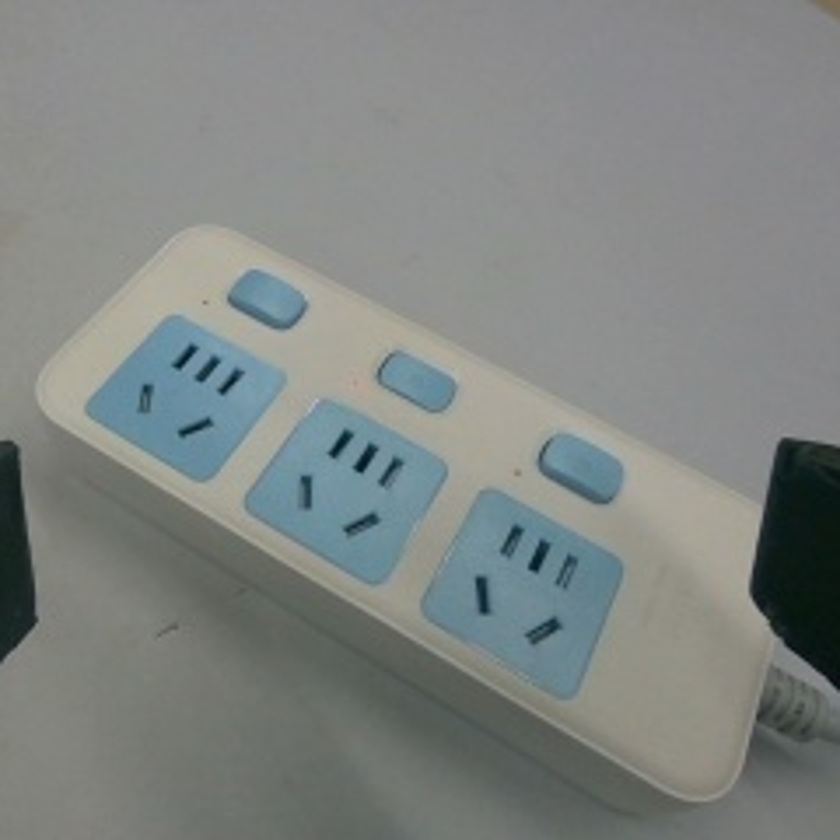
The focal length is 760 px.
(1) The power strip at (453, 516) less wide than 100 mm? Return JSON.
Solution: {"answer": true}
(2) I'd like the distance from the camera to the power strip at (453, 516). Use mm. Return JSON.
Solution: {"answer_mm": 162}
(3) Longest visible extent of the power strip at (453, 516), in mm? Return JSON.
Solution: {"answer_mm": 162}
